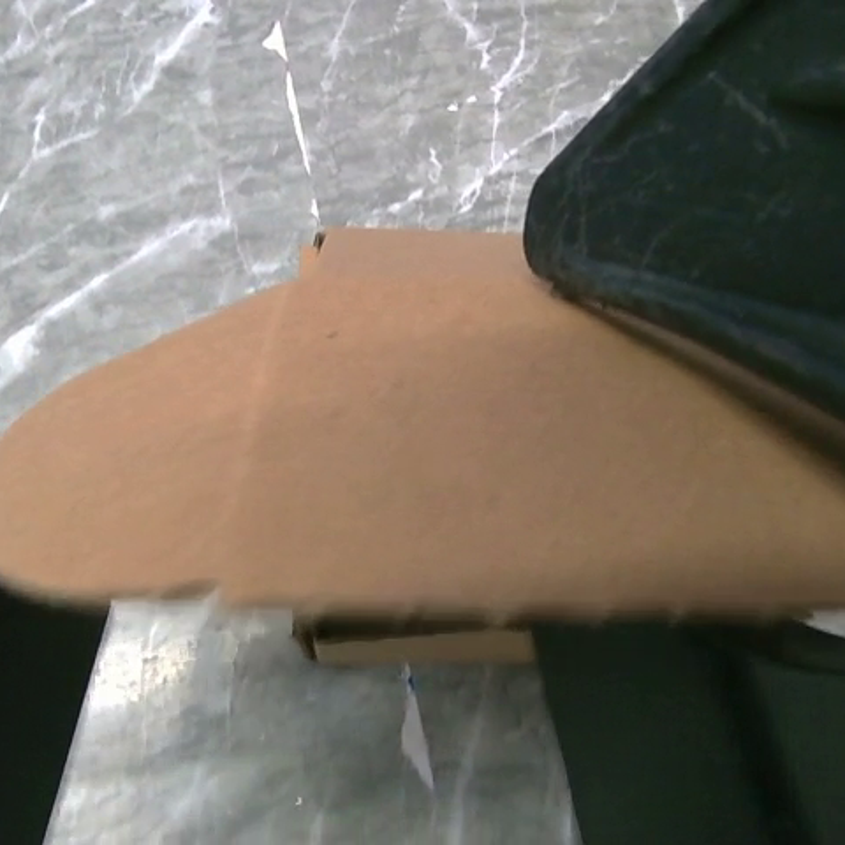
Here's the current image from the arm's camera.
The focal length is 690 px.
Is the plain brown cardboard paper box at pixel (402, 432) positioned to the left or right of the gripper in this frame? Relative to my fingers, the plain brown cardboard paper box at pixel (402, 432) is on my right.
